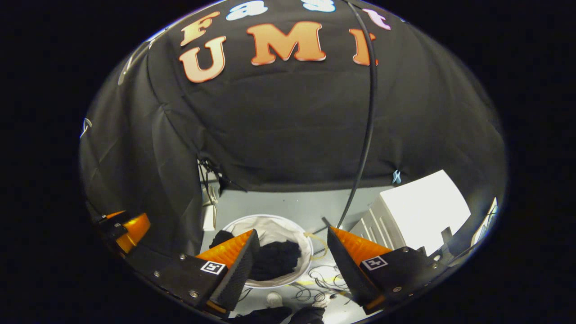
Operator: For the point at (x=232, y=153) and the point at (x=309, y=65), how much farther from the camera is the first? Report lengths in cm.
Robot: 46.0
Operator: What's the range from the camera to the point at (x=325, y=151)? Report lengths in cm.
Robot: 95.7
Operator: How much distance separates the camera from the point at (x=258, y=171)? Report lengths in cm.
Robot: 113.8
Operator: Taking 200 cm as the threshold, is the point at (x=257, y=180) beyond it from the camera? (yes/no)
Robot: no
Operator: How much distance separates the camera from the point at (x=286, y=234)? Report lengths in cm.
Robot: 58.6
Operator: Can you tell if the point at (x=355, y=87) is more than 30 cm away from the camera? (yes/no)
Robot: yes
